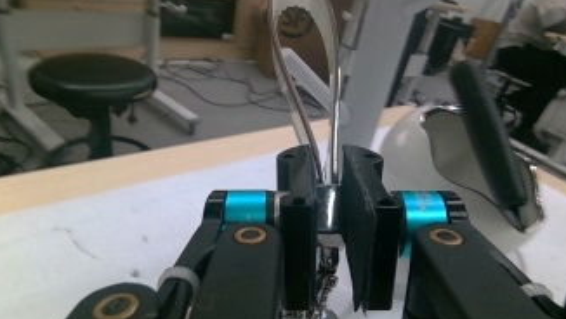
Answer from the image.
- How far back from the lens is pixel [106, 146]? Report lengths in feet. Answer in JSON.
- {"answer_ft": 3.7}
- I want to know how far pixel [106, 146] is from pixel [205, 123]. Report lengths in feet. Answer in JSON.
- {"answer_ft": 2.6}
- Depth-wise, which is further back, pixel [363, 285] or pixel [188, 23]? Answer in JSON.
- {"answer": "pixel [188, 23]"}
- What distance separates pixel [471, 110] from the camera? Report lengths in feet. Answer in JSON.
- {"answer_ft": 0.8}
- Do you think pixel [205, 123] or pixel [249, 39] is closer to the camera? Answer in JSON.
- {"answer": "pixel [205, 123]"}
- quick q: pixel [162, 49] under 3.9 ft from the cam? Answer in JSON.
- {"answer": false}
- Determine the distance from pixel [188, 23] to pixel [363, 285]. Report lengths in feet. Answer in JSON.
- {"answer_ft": 8.7}
